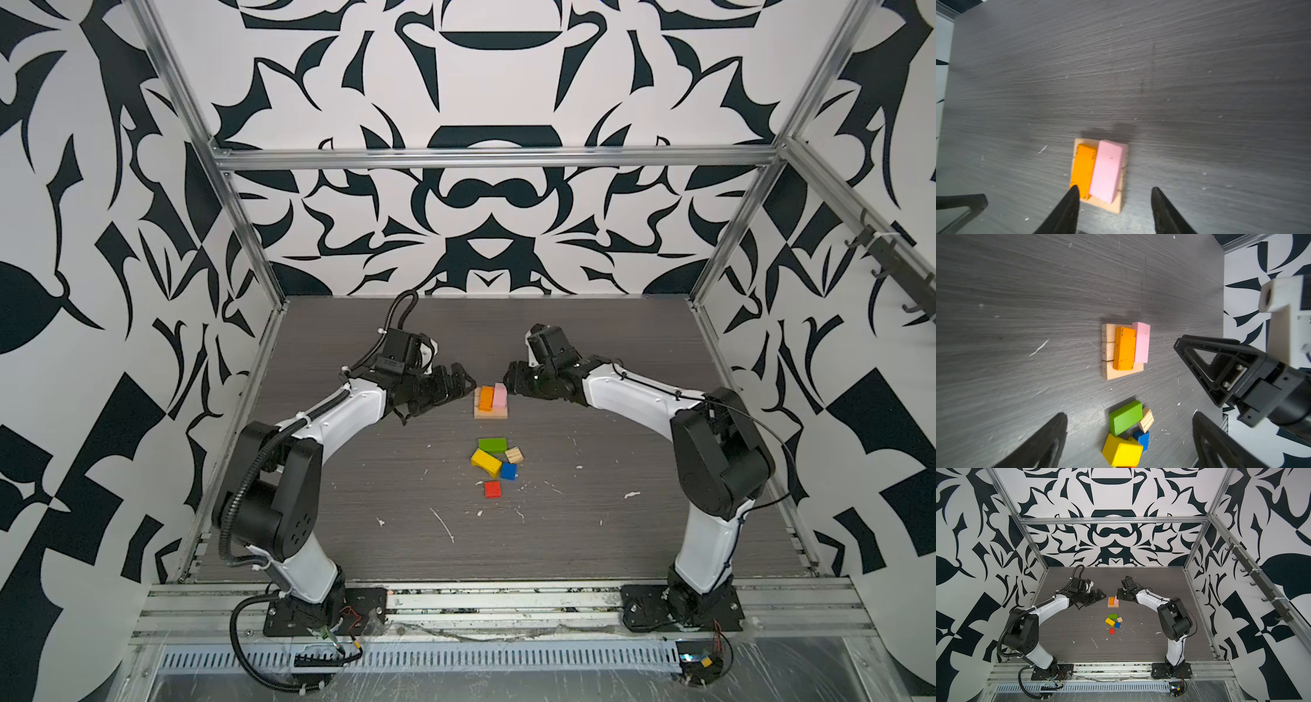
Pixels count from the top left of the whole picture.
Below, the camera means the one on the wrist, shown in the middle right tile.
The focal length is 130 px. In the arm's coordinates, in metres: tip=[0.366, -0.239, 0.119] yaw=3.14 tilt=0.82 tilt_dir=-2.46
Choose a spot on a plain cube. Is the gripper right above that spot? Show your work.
Plain cube: pixel (1146, 419)
Spot straight below the gripper: (1076, 388)
Gap right in the picture: about 0.124 m
Gap up in the picture: about -0.075 m
Picture right, in the arm's axes = (cos(yaw), sin(yaw)) = (cos(3.14), sin(3.14)) = (-1.000, 0.002)
Picture up, in the arm's axes = (-sin(yaw), cos(yaw)) = (-0.002, -1.000)
Move = gap right * picture right + gap up * picture up = 0.124 * (-1.000, 0.002) + (-0.075) * (-0.002, -1.000) = (-0.124, 0.075) m
Goal = tip + move = (0.366, -0.239) + (-0.124, 0.075) = (0.242, -0.164) m
Distance to move = sqrt((-0.124)^2 + 0.075^2) = 0.145 m
Lined up (within 0.02 m)? 0.145 >= 0.02, so no
